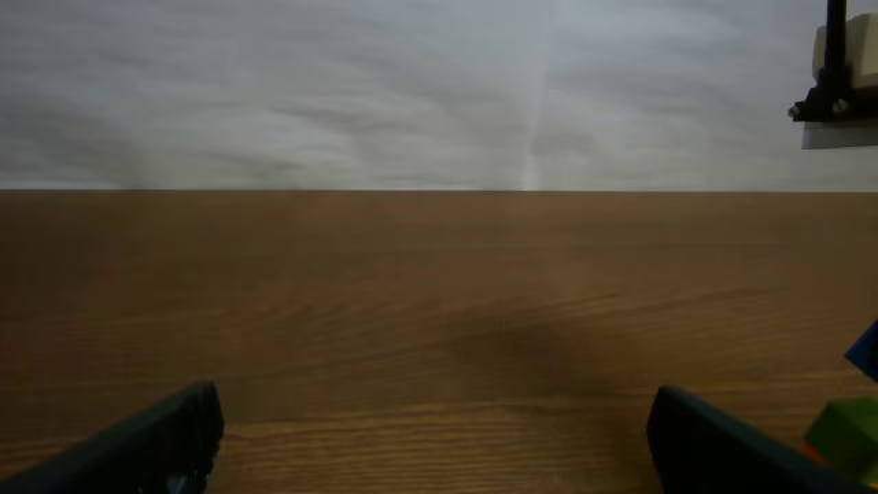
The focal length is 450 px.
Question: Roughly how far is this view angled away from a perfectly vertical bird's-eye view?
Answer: 60°

